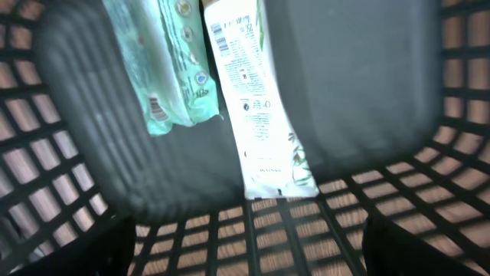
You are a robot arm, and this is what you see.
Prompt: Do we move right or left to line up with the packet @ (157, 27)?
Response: left

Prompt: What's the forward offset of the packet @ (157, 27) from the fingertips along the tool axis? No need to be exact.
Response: 14 centimetres

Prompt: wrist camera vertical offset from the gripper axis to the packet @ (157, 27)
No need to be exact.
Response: up: 7 centimetres

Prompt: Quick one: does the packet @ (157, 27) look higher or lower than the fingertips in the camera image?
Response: higher

